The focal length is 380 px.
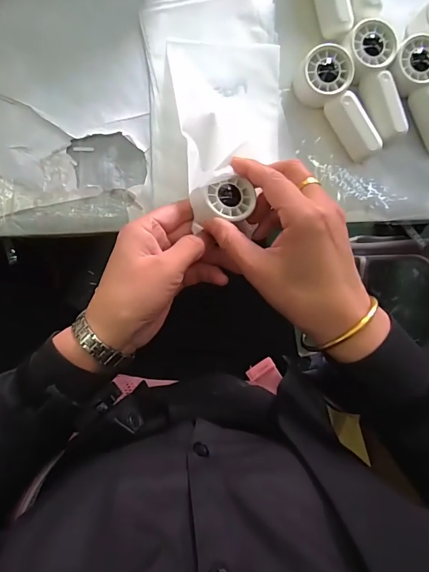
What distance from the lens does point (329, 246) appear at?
26.4 centimetres

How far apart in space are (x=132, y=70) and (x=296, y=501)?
375 mm

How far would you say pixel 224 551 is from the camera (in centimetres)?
20.1

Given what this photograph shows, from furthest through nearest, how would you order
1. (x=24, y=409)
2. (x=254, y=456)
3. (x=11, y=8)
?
(x=11, y=8)
(x=24, y=409)
(x=254, y=456)

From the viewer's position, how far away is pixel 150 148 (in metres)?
0.354

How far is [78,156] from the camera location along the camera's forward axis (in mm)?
344

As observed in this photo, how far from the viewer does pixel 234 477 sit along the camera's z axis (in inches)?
9.24

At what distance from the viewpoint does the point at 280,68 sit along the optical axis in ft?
1.203

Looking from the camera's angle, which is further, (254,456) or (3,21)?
(3,21)

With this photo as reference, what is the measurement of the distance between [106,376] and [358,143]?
1.011ft

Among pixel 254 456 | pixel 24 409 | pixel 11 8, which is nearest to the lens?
pixel 254 456

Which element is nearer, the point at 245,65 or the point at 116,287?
the point at 116,287

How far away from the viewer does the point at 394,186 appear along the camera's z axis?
394 mm

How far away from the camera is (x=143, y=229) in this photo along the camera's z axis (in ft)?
0.972

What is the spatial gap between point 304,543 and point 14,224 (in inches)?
12.96

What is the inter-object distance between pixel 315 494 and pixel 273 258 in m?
0.149

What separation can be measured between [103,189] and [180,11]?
0.190 meters

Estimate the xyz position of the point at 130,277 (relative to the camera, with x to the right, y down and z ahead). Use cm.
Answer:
(-6.2, -0.7, 27.3)

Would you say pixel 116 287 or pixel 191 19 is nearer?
pixel 116 287

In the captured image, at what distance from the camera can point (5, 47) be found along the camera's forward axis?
33.5 cm

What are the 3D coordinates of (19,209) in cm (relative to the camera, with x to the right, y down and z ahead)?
(-18.4, -7.2, 34.0)

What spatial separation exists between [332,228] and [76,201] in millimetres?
230

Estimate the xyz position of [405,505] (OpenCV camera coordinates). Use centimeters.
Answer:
(11.8, 13.6, 25.8)
